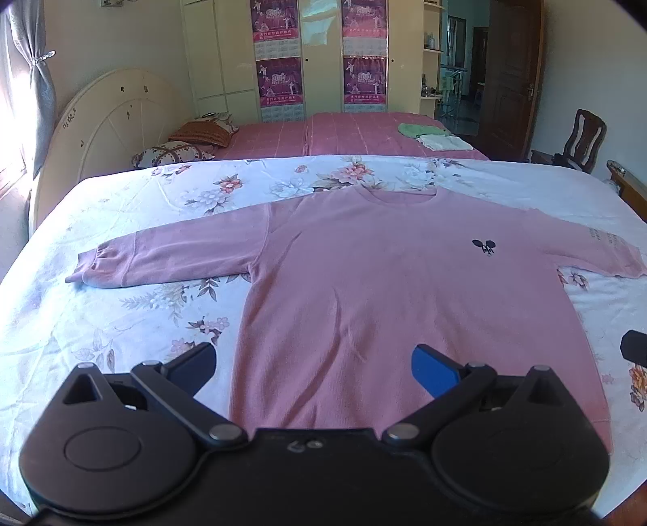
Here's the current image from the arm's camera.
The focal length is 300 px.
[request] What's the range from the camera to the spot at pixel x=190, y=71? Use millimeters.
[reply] 2045
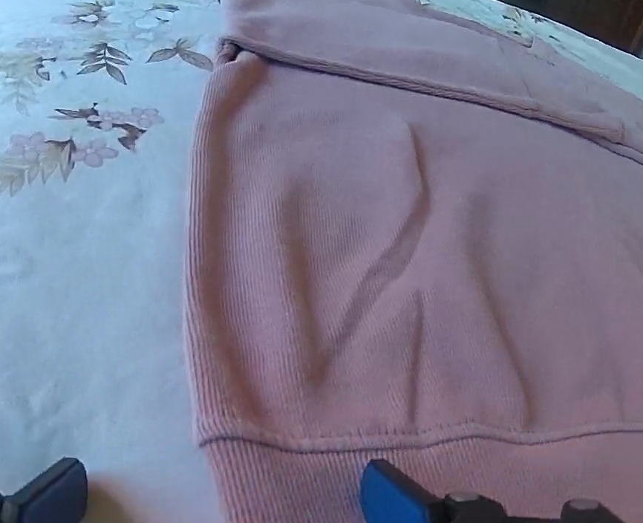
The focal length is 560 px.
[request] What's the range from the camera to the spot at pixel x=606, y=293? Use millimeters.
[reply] 257
